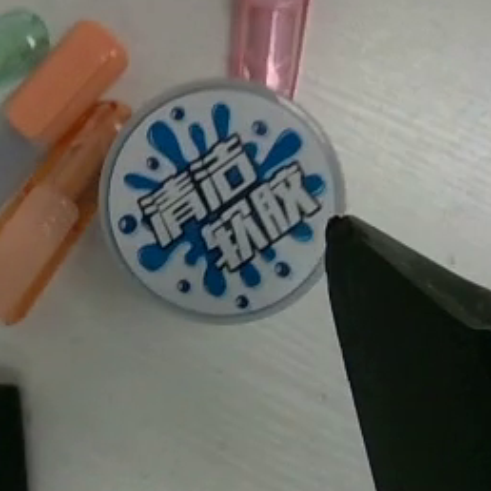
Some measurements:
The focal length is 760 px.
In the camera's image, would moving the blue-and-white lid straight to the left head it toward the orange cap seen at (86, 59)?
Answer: yes
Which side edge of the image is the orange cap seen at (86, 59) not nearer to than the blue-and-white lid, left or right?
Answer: right
